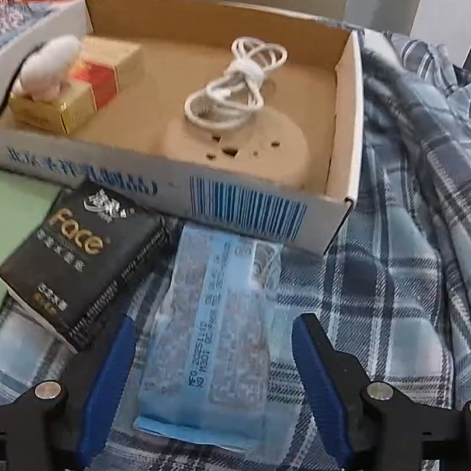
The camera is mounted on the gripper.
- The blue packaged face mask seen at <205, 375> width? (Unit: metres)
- I'd say 0.036 m.
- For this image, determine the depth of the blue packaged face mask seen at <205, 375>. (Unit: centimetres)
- Roughly 9.7 cm.
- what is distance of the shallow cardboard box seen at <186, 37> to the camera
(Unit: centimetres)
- 27.5 cm or so.
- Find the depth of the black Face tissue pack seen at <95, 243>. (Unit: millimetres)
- Depth: 139 mm.
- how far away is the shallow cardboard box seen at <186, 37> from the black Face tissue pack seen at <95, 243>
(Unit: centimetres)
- They're about 21.8 cm apart.
